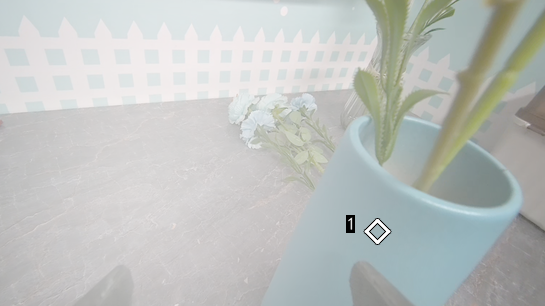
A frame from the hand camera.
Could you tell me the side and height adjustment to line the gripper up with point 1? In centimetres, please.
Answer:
5.7 centimeters to the right and 1.1 centimeters up, then it's aligned.
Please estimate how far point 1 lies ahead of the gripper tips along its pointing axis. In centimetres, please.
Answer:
Looks like 1.2 centimeters.
